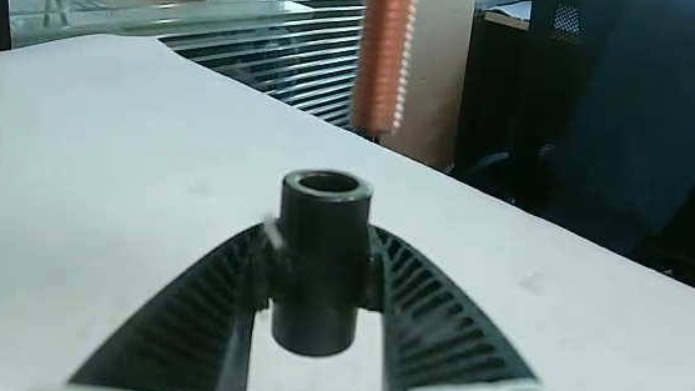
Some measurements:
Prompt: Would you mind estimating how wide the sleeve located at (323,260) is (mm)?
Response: 23mm

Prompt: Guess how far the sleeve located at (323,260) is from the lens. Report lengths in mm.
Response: 126mm

